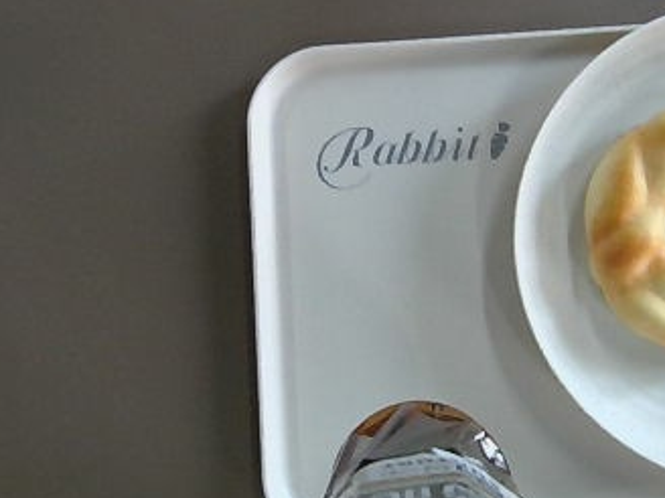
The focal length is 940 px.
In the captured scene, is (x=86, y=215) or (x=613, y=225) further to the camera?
(x=86, y=215)

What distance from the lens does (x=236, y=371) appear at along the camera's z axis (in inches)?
17.05

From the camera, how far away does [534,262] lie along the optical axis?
0.414 metres

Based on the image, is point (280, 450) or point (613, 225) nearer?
point (613, 225)

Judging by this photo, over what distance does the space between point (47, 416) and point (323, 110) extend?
190mm

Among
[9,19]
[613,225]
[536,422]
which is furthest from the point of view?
[9,19]

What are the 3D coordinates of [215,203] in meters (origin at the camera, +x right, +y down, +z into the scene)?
(-0.054, -0.021, 0.436)

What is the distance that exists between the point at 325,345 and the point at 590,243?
0.126 metres

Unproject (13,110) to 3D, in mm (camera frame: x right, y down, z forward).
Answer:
(-151, -66, 446)

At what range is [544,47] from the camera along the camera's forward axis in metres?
0.421

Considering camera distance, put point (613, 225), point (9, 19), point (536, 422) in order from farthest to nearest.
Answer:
point (9, 19) > point (536, 422) > point (613, 225)

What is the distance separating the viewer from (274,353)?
429mm

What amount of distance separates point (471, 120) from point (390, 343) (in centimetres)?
10.8

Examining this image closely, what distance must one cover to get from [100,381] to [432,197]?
17.5 centimetres

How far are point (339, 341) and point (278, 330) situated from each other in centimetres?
2.8

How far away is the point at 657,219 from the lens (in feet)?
1.286

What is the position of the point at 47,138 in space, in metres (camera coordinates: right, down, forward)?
(-0.134, -0.052, 0.444)

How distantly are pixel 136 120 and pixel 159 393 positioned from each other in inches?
5.02

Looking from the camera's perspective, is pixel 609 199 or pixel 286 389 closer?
pixel 609 199

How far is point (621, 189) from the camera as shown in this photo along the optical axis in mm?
391

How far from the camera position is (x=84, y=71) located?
443mm

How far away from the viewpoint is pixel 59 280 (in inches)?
17.38

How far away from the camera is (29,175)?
44.4 cm
